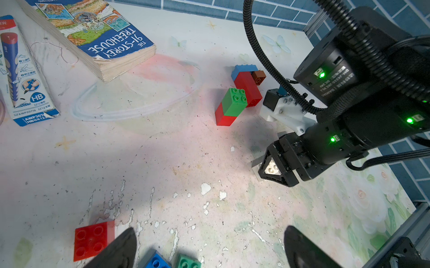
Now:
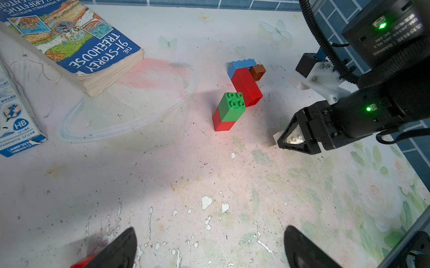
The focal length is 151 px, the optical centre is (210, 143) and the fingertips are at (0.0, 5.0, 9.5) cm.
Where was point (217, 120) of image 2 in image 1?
[219, 115]
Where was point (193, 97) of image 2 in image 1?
[198, 93]
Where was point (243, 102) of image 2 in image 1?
[245, 98]
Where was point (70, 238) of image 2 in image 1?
[74, 207]
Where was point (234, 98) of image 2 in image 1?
[237, 94]
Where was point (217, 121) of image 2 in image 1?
[219, 116]
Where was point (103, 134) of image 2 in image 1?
[113, 116]
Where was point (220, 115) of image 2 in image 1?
[223, 109]
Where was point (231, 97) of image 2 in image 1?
[235, 92]
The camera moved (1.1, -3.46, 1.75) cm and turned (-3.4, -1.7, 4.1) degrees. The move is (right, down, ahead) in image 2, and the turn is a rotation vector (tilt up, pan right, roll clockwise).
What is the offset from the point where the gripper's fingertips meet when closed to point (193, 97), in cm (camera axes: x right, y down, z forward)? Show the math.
Same point in image 1: (198, 93)
Lens distortion: small
With the camera's turn undone = (198, 93) rotated by (3.4, 1.7, -4.1) degrees = (198, 84)
Parallax in y = 84 − 97 = -13 px
Pixels from centre = 84 − 143 = -59 px
Depth = (focal length × move down − pixels from centre × move ahead) ÷ parallax = (151 × (-3.46) − (-59) × 1.75) ÷ (-13) = (-522.46 − (-103.25)) ÷ (-13) = -419.21 ÷ (-13) = 32.2 cm
Right of the camera ≈ -3.6 cm
Down from the camera ≈ -9.2 cm
Offset = (right, down, depth) − fingertips = (-3.6, -9.2, 32.2) − (0.0, 5.0, 9.5) = (-3.6, -14.2, 22.7) cm
Is that point where the fingertips would close? no
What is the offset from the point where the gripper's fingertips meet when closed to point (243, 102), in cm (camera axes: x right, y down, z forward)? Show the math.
Same point in image 1: (245, 98)
Lens distortion: small
With the camera's turn undone = (245, 98) rotated by (3.4, 1.7, -4.1) degrees = (247, 85)
Parallax in y = 85 − 102 = -17 px
Pixels from centre = 85 − 143 = -58 px
Depth = (focal length × move down − pixels from centre × move ahead) ÷ parallax = (151 × (-3.46) − (-58) × 1.75) ÷ (-17) = (-522.46 − (-101.5)) ÷ (-17) = -420.96 ÷ (-17) = 24.8 cm
Right of the camera ≈ 5.4 cm
Down from the camera ≈ -6.3 cm
Offset = (right, down, depth) − fingertips = (5.4, -6.3, 24.8) − (0.0, 5.0, 9.5) = (5.4, -11.3, 15.3) cm
Is that point where the fingertips would close? no
